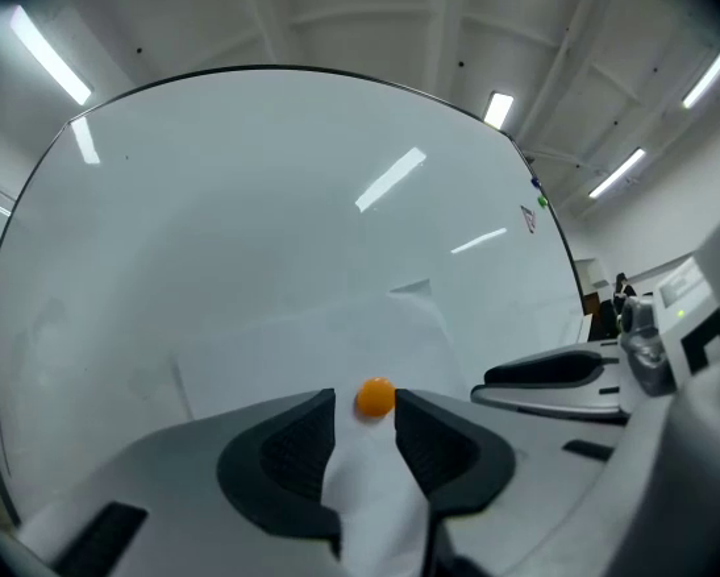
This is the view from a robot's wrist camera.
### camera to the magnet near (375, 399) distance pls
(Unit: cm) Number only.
13.4

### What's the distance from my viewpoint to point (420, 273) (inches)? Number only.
7.2

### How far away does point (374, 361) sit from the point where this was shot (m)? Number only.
0.149

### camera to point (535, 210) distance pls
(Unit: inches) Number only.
12.0

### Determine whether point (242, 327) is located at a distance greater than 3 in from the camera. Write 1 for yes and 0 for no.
1

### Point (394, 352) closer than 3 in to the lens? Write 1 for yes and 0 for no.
0

